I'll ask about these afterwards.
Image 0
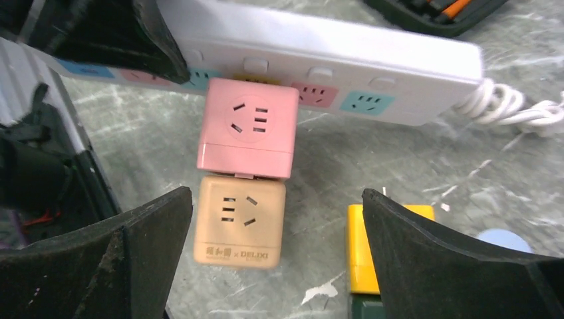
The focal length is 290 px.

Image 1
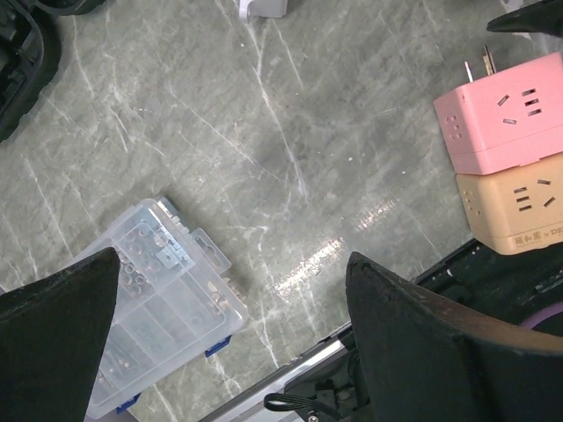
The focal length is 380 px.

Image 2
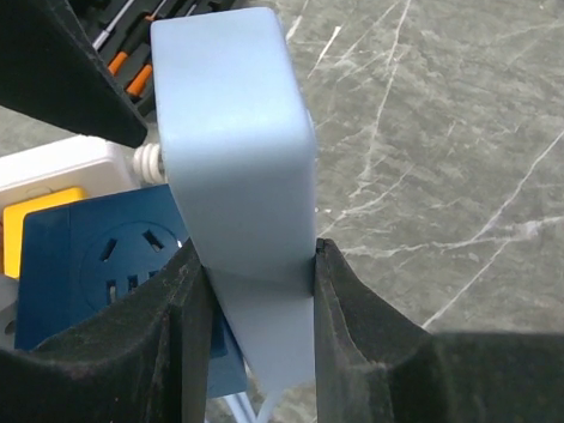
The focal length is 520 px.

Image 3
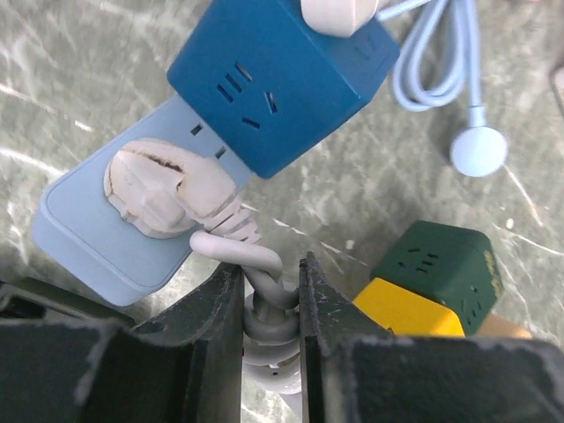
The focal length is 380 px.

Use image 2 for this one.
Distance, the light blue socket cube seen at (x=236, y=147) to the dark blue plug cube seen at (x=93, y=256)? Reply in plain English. I'd say 0.086 m.
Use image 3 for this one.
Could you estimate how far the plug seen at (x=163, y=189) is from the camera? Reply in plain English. Looks like 0.119 m.
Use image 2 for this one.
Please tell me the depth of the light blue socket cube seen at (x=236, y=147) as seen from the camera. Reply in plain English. The depth is 0.090 m.
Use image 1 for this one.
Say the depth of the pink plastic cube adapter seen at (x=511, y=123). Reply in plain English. I'd estimate 0.245 m.
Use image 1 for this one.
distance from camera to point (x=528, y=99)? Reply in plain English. It's about 0.242 m away.
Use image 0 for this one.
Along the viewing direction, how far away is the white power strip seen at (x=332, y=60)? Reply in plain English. Somewhere near 0.174 m.
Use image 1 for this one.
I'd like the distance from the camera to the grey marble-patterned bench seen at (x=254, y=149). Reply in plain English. 0.321 m.
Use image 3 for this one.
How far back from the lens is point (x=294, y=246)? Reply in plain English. Roughly 0.281 m.
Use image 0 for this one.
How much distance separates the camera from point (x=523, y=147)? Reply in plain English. Somewhere near 0.260 m.
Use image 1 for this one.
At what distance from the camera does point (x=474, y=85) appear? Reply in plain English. Approximately 0.245 m.
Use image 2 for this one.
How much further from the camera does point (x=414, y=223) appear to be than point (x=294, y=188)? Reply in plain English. Around 0.331 m, I think.
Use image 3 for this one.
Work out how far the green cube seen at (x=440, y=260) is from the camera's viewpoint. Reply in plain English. I'd say 0.226 m.
